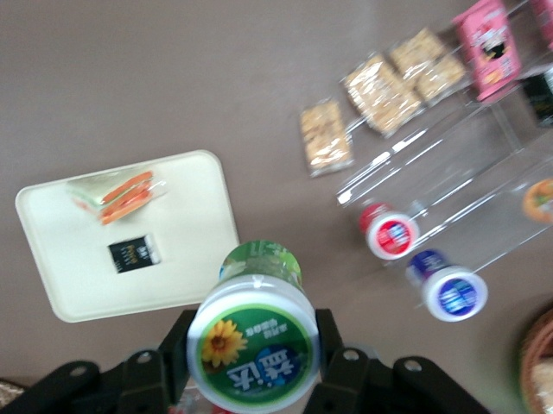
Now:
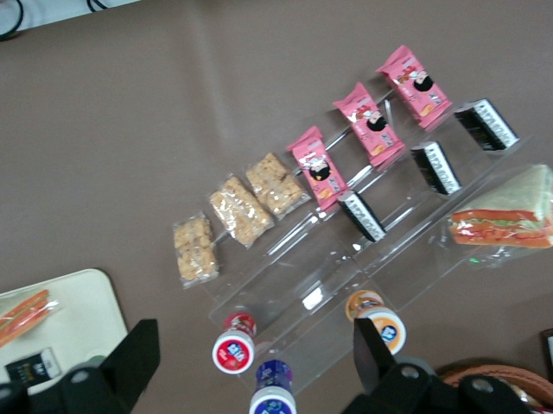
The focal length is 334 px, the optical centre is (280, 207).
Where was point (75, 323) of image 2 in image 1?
[179, 210]
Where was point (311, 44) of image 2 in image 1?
out of view
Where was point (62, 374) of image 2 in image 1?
[163, 262]
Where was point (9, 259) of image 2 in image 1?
[113, 134]
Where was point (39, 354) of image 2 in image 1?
[142, 237]
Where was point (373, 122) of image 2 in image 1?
out of view
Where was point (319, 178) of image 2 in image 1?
[488, 58]
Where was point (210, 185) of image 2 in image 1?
[344, 68]
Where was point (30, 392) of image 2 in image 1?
[134, 276]
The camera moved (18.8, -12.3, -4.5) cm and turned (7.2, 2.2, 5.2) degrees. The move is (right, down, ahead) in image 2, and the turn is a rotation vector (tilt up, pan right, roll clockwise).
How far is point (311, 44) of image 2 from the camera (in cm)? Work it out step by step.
In image 1: out of view, so can't triangulate
Estimated depth: about 56.8 cm
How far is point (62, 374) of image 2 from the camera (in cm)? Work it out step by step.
In image 1: (163, 262)
Lens distortion: small
With the camera's turn undone = (163, 262) rotated by (-7.2, -2.2, -5.2) degrees = (152, 319)
Shift in x = 152 - 62 = 90 px
Pixels from centre = 152 - 280 = -128 px
Depth = (focal length * move right - pixels from centre * move ahead) / shift = (334 * 18.8 - (-128) * (-4.5)) / 90 = (6279.2 - 576) / 90 = 5703.2 / 90 = 63.4 cm
